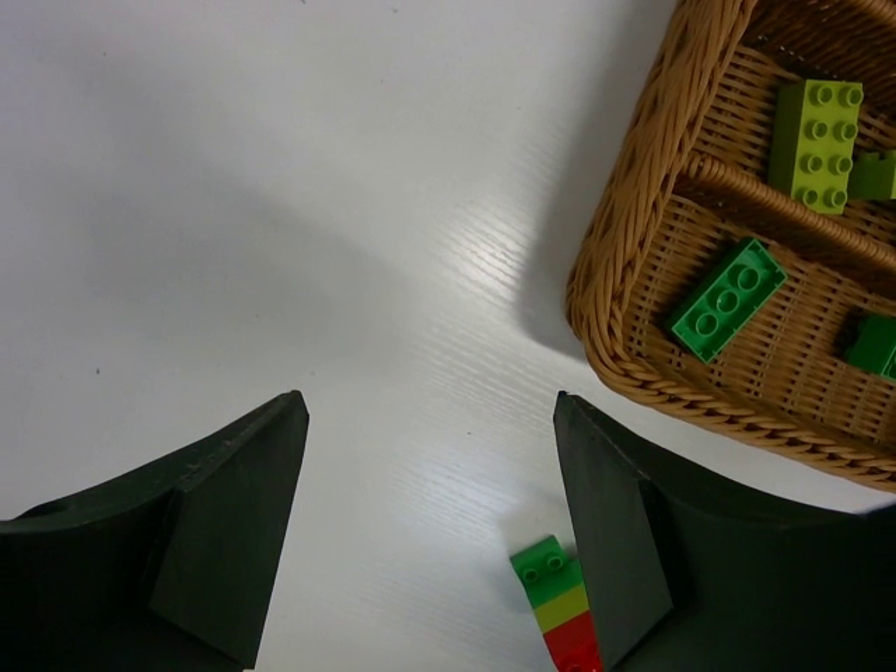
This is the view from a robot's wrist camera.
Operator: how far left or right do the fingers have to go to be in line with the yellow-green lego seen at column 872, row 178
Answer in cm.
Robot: 22.4 right
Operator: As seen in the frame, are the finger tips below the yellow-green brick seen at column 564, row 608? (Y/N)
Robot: N
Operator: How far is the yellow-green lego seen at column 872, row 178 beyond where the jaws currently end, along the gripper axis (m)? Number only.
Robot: 0.158
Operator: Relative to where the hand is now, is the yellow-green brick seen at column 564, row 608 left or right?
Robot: right
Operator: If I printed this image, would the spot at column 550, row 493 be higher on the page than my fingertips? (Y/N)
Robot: N
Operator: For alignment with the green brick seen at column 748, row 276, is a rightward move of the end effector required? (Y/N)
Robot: Y
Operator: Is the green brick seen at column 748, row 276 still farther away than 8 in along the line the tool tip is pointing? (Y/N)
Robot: N
